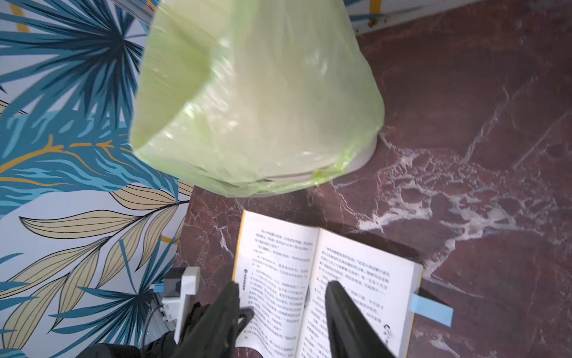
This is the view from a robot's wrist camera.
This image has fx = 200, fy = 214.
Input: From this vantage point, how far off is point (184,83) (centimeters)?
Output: 27.6 centimeters
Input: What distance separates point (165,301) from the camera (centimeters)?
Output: 29.4 centimeters
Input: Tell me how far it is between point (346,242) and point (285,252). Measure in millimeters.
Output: 92 millimeters
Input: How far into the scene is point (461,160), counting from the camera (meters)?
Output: 0.244 meters
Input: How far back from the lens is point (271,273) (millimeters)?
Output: 313 millimeters
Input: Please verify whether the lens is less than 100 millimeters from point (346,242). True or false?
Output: false
